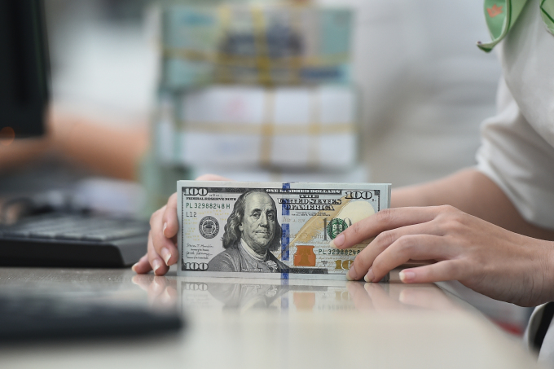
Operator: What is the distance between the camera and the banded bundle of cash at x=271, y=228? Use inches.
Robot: 23.0
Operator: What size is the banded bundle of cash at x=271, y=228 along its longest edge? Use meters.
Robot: 0.155
